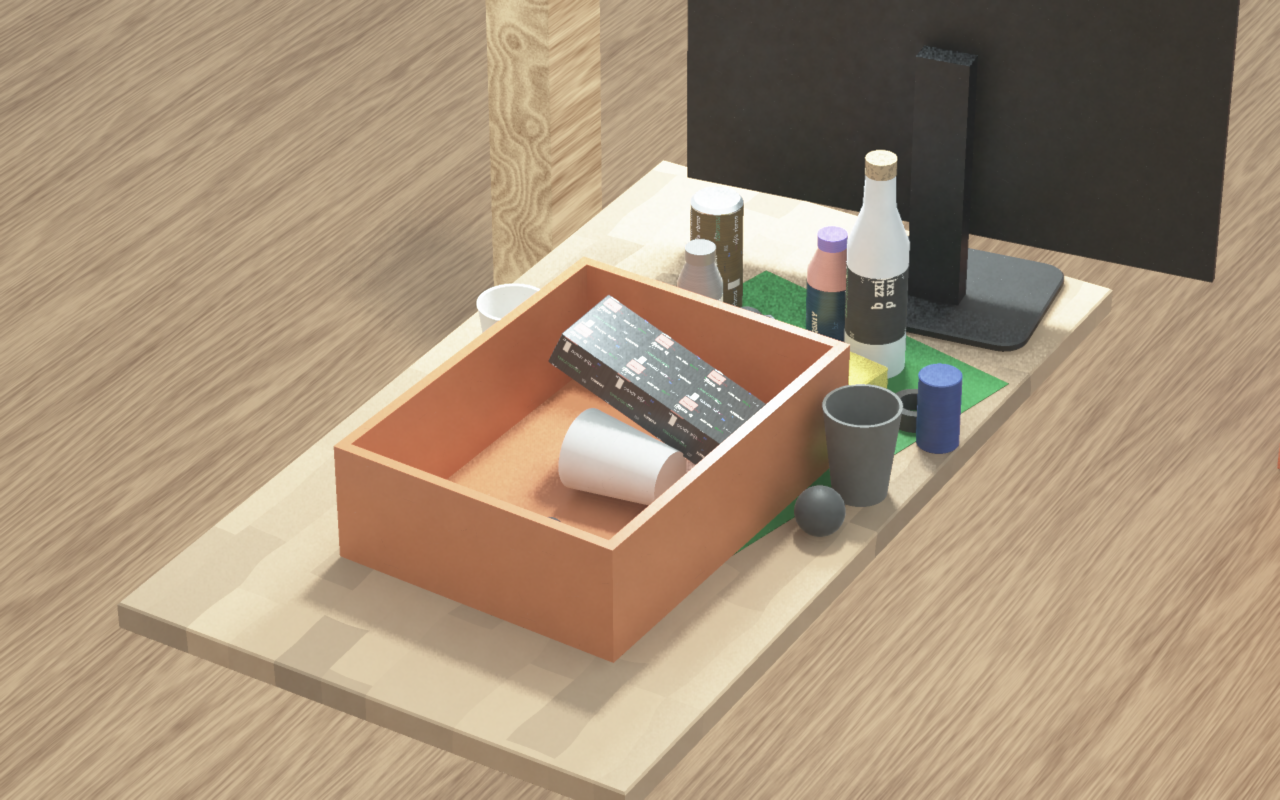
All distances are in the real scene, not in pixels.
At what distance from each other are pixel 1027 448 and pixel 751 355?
1715mm

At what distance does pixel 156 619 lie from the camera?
10.972 ft

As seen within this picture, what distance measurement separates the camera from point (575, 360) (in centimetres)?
346.7

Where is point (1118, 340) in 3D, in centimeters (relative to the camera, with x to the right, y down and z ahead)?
(69.6, -8.7, 545.5)

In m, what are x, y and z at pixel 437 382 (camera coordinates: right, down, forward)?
(-0.187, -0.016, 3.454)

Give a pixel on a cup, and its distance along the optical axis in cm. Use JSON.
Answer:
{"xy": [861, 441], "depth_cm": 343.4}

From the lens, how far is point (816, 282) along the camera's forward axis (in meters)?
3.665

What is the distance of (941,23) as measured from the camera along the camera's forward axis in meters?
3.643

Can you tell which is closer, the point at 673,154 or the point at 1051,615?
the point at 1051,615

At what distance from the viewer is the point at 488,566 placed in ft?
10.874

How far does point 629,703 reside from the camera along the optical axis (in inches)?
127.32

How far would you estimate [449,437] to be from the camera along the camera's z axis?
3.502 meters

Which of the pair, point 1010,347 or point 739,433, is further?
point 1010,347

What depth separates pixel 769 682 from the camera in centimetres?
476.1

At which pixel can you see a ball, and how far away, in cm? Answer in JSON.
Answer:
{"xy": [819, 511], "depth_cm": 341.5}

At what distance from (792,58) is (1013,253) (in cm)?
198.4

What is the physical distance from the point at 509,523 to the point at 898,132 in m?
0.694

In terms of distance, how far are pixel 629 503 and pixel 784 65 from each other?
0.522 metres

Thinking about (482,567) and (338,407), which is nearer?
(482,567)
